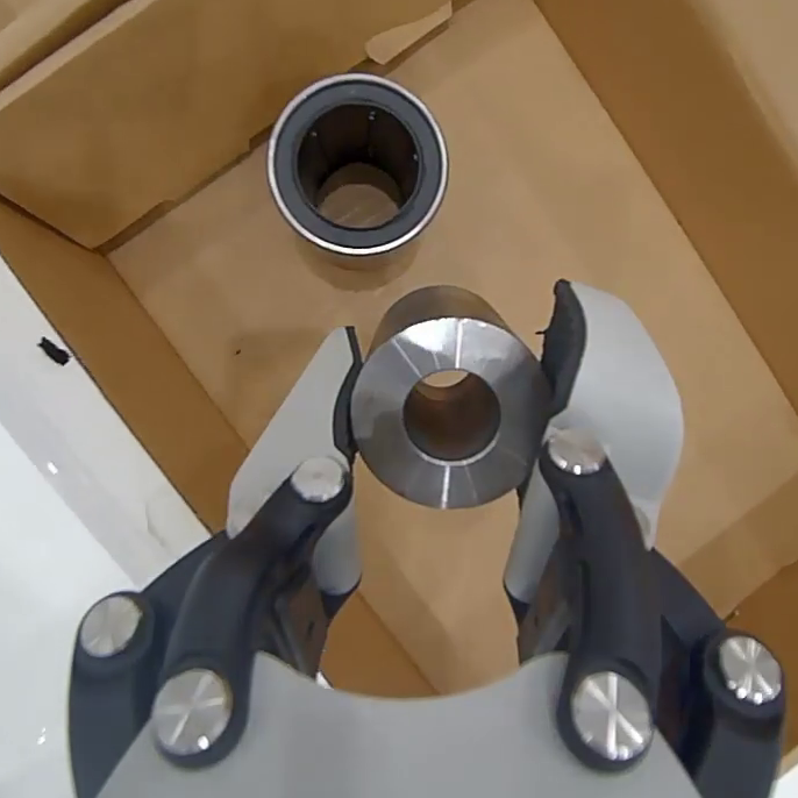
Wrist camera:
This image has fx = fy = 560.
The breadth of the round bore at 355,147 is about 51 mm.
